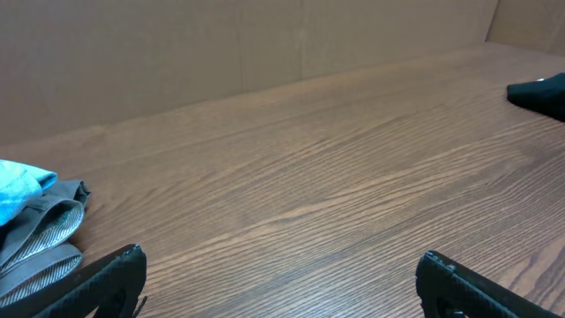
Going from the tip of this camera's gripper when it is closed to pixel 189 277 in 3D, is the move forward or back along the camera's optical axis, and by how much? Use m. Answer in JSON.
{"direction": "forward", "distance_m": 0.178}

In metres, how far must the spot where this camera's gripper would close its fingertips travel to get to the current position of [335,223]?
0.237

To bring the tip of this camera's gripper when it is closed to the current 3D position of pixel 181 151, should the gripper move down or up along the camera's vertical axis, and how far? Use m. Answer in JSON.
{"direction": "up", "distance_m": 0.047}

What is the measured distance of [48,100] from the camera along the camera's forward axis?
0.491 meters

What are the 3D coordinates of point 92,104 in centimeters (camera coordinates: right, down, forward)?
(-35.3, -10.2, 52.4)

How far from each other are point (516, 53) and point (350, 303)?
36.42 inches

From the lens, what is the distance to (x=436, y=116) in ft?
1.710

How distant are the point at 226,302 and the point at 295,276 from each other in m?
0.066

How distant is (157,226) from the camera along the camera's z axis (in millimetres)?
328

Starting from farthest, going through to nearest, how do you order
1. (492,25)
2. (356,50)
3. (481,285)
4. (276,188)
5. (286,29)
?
1. (492,25)
2. (356,50)
3. (286,29)
4. (276,188)
5. (481,285)

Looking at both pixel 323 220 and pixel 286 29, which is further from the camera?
pixel 286 29

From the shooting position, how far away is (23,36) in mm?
435

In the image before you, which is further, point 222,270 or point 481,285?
point 222,270

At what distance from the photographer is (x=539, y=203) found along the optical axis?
1.092 feet

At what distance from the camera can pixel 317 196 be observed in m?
0.360

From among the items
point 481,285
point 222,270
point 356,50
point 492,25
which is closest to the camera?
point 481,285

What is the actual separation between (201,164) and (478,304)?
0.396 meters

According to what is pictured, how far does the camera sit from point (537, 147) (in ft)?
1.401

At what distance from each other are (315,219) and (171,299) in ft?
0.541

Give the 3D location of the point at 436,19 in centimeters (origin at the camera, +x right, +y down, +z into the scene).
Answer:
(41.7, -38.2, 77.5)

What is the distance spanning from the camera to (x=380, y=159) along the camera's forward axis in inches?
16.46

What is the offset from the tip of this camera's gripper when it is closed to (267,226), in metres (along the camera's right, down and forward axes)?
(-0.017, 0.041, 0.228)

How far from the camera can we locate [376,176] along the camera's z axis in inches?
15.27

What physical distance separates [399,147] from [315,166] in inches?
5.46

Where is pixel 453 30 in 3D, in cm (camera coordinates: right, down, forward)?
(49.2, -37.6, 82.5)

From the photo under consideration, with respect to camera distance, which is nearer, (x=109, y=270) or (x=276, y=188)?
(x=109, y=270)

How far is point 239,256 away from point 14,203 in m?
0.195
